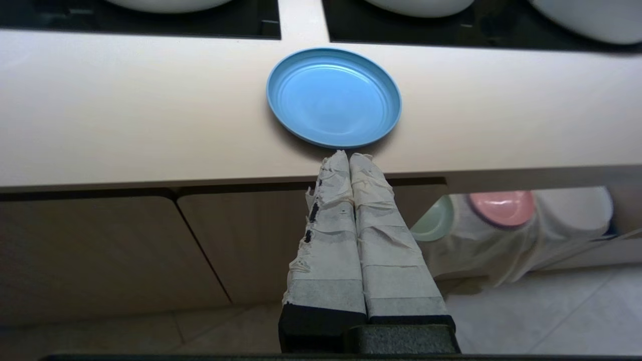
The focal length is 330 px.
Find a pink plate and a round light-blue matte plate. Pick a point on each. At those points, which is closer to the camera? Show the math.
Pink plate: at (504, 208), depth ≈ 93.3 cm
Round light-blue matte plate: at (333, 92), depth ≈ 50.3 cm
Compare the depths: 50.3 < 93.3
Closer: round light-blue matte plate
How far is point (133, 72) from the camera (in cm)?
47.3
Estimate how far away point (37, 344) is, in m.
1.059
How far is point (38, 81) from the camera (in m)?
0.444
